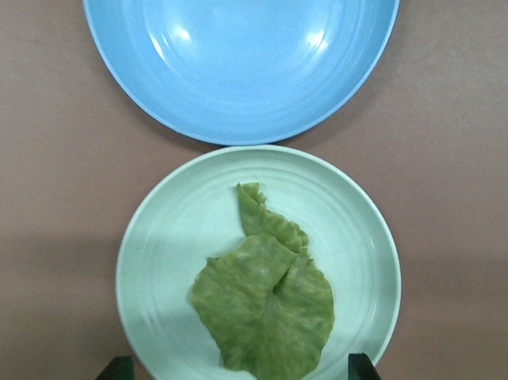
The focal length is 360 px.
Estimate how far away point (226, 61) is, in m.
0.246
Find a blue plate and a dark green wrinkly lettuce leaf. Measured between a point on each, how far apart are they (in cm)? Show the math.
Blue plate: pixel (245, 66), depth ≈ 24.6 cm
Dark green wrinkly lettuce leaf: pixel (266, 300), depth ≈ 25.7 cm
Difference in the image plane ≈ 16.2 cm
Depth difference = 25.7 - 24.6 = 1.1 cm
Total distance = √(difference in the image plane² + depth difference²) = √(16.2² + 1.1²) = 16.2 cm
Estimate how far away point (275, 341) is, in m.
0.261
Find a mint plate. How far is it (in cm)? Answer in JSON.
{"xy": [151, 272], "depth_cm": 26.4}
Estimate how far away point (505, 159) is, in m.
0.254
